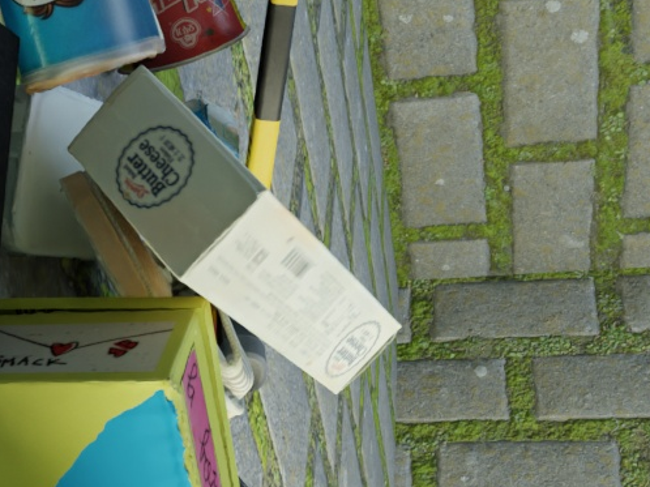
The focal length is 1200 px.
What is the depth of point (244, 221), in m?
0.600
